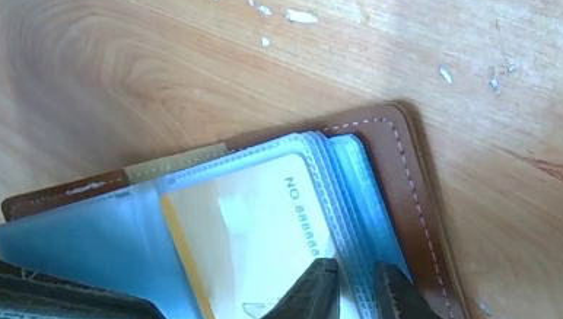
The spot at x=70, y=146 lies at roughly 23 cm from the camera.
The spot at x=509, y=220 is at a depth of 13 cm.
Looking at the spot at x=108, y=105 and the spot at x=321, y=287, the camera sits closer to the spot at x=321, y=287.
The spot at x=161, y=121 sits 19 cm from the camera.
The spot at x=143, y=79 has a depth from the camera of 19 cm.
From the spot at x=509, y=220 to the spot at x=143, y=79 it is 11 cm.
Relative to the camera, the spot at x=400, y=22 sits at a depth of 13 cm.
